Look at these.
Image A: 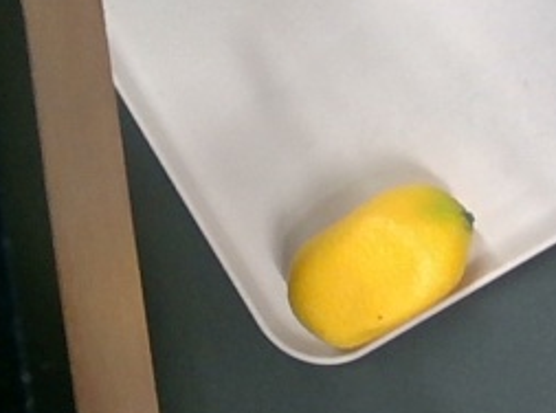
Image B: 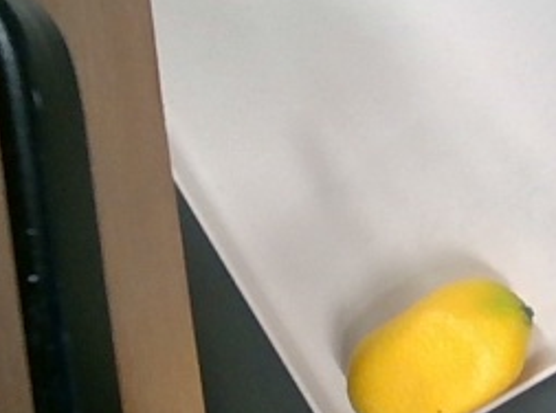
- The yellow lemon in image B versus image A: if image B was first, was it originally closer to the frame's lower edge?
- Yes
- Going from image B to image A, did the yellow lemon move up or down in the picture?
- Up
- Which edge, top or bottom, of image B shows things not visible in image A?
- Top
